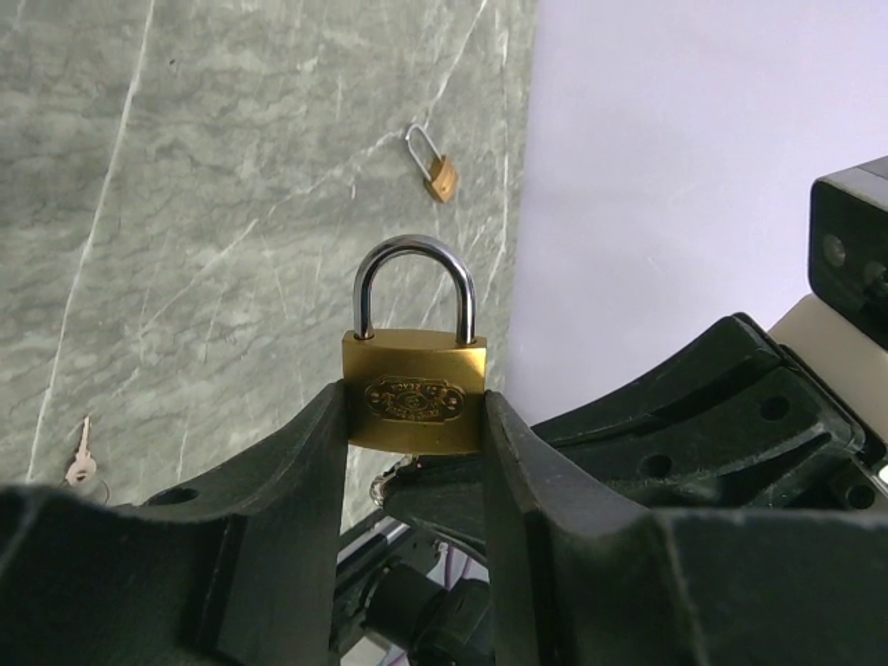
Question: how long is the brass padlock at (414, 382)
(in cm)
Answer: 5.6 cm.

Question: teleop here, will the brass padlock at (414, 382) fit between the pads at 5.6 cm open? Return a boolean.
Answer: True

Question: the shackle at (411, 243) vs the key at (81, 471), which is further away
Answer: The key.

